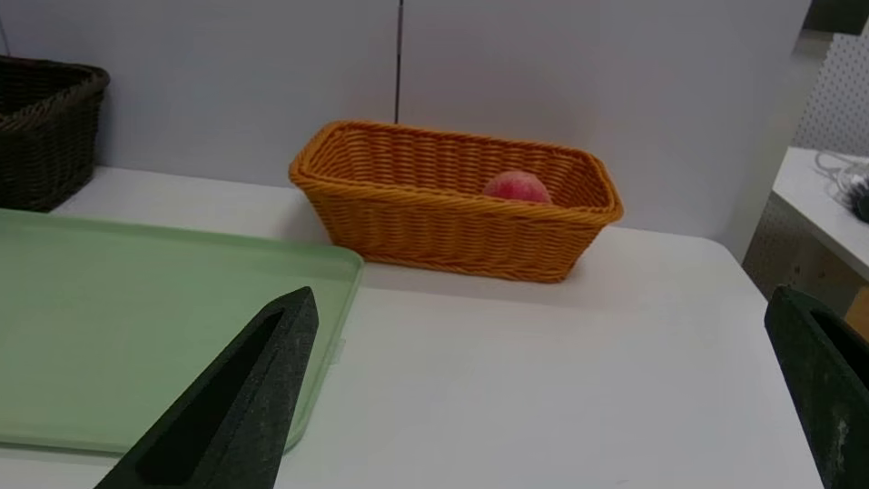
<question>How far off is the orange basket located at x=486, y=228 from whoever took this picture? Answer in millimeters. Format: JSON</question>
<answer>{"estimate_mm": 510}</answer>
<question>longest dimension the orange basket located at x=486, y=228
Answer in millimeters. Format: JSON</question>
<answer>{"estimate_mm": 265}</answer>
